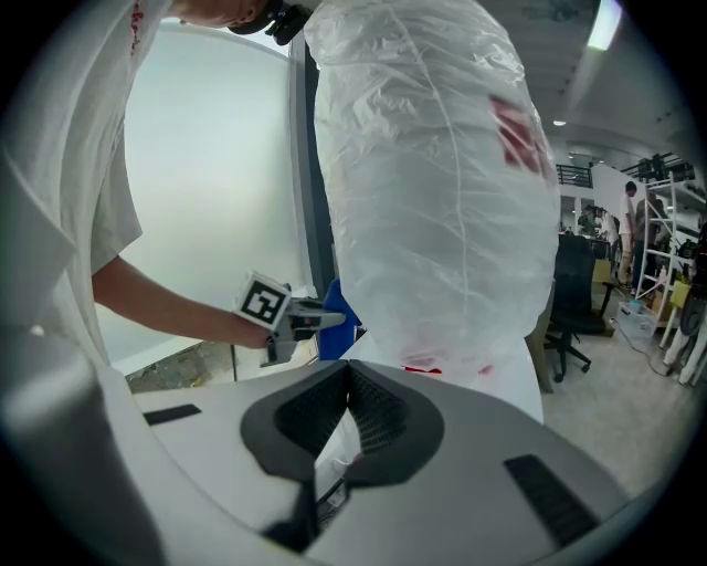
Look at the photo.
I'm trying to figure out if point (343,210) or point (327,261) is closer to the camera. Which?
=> Point (343,210)
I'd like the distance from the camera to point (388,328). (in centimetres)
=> 13.1 cm
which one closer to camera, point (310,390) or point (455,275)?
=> Point (310,390)
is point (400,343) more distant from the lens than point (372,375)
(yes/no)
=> Yes
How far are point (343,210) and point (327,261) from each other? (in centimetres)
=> 56.0 cm
